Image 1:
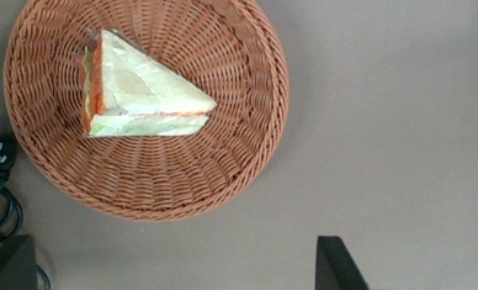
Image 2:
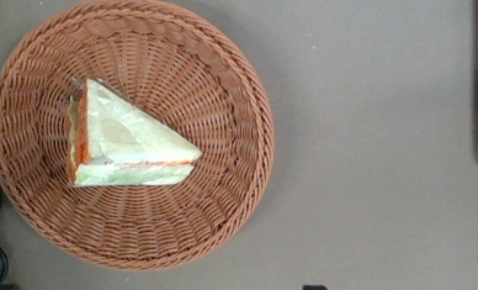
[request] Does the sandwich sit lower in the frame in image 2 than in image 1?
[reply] yes
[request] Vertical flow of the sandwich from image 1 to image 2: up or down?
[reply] down
